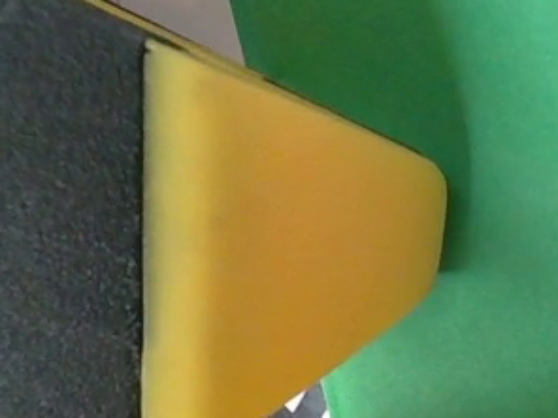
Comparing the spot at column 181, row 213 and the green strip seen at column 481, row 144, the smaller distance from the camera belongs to the spot at column 181, row 213.
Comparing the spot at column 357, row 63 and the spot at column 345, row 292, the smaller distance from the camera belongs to the spot at column 345, row 292.
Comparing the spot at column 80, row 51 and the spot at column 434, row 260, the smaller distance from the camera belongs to the spot at column 80, row 51.
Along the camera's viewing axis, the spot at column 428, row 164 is 0.08 m out.
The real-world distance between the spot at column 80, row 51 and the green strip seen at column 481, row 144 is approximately 0.05 m.
